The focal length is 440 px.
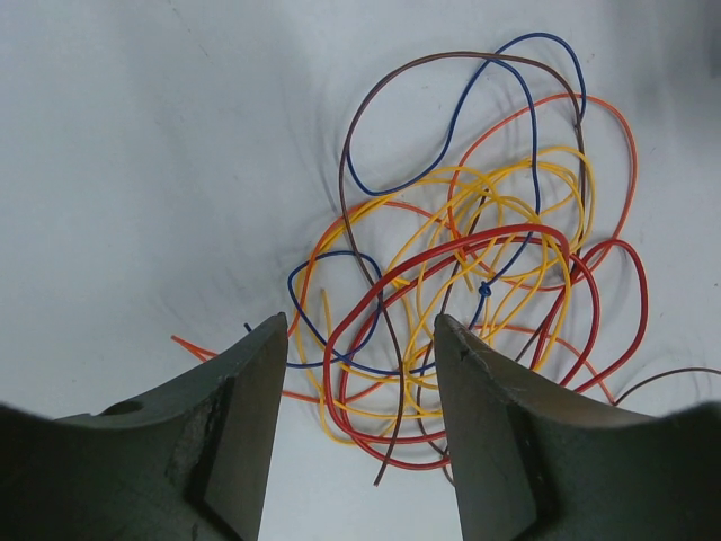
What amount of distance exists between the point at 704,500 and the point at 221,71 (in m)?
0.210

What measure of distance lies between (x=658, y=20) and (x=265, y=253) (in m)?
0.235

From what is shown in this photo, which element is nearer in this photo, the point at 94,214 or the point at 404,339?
the point at 94,214

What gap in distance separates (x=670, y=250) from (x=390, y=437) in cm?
19.3

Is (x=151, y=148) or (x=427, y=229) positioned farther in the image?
(x=427, y=229)

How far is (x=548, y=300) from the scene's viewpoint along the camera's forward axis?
242mm

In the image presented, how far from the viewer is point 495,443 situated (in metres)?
0.083

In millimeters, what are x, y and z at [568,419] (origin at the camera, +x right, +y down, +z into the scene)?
(30, 22, 64)

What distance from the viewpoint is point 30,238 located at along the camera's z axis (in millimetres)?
189

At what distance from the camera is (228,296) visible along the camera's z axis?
20.9 centimetres

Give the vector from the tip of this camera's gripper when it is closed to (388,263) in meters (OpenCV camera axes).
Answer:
(0.014, -0.023, 0.071)

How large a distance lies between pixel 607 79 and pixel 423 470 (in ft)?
0.761

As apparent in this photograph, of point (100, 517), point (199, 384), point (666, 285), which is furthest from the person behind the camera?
point (666, 285)

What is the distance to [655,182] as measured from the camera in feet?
0.797

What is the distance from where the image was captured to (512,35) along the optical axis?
0.213 metres

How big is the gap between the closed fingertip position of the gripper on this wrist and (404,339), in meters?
0.084

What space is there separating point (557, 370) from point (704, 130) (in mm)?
157

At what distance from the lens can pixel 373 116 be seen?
20.7 centimetres

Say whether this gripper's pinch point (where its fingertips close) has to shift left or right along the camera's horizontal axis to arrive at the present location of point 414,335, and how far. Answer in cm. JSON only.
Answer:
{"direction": "right", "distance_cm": 2.6}

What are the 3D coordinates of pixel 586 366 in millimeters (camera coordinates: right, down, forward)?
(129, 54, 255)

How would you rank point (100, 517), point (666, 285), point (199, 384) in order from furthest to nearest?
1. point (666, 285)
2. point (199, 384)
3. point (100, 517)

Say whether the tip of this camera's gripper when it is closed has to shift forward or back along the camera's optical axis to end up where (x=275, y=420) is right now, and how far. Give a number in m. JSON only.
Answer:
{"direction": "back", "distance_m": 0.021}

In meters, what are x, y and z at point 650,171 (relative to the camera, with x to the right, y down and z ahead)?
(0.158, -0.056, 0.241)

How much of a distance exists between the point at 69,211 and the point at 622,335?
29.4 centimetres

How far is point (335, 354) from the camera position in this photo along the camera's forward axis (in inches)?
8.50

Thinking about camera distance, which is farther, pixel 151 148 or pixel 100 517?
pixel 151 148

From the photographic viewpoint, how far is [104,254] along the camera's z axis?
0.195 metres
